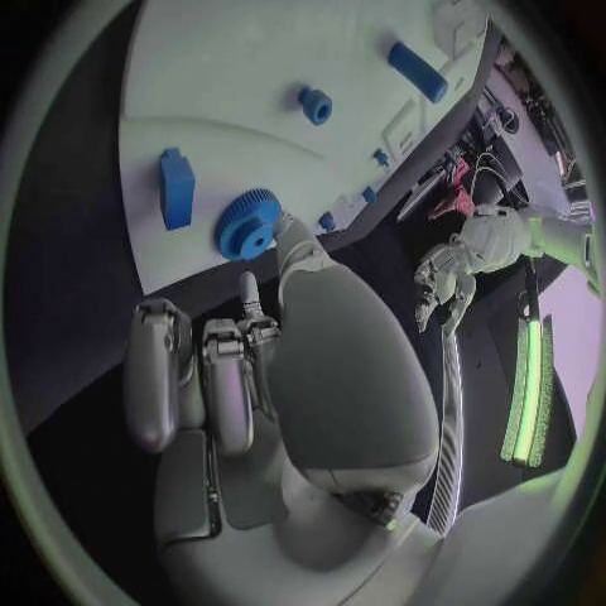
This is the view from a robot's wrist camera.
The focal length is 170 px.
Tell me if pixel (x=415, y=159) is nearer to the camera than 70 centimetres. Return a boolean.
True

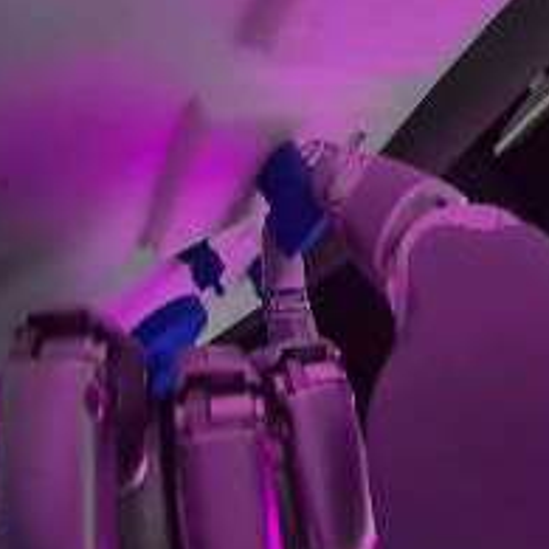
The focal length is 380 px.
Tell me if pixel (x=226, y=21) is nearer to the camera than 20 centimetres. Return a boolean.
True

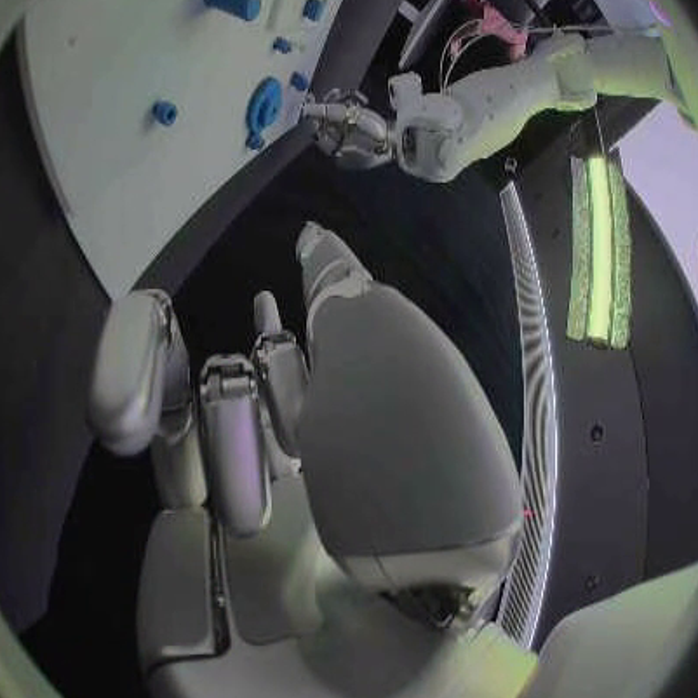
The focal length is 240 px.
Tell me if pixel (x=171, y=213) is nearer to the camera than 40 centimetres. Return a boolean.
True

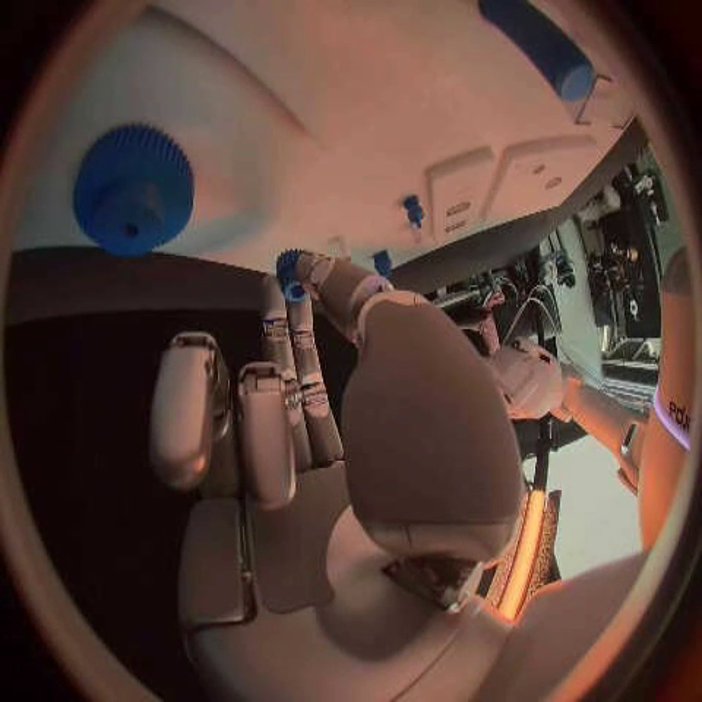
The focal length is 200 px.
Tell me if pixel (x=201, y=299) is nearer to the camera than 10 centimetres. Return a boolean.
False

